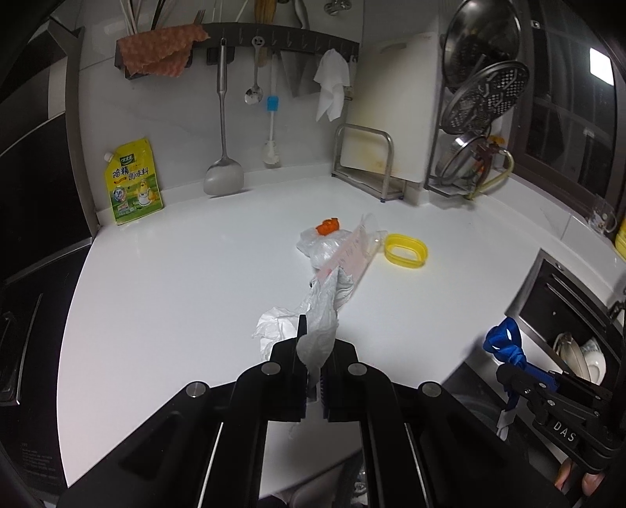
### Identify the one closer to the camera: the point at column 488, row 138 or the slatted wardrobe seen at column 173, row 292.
Slatted wardrobe not found

### Has the point at column 197, row 178 got more than 380mm of space between it and the camera? (Y/N)
Y

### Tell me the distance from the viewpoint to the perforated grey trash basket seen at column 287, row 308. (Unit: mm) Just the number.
No perforated grey trash basket in this image

### glossy white table visible? (Y/N)
Y

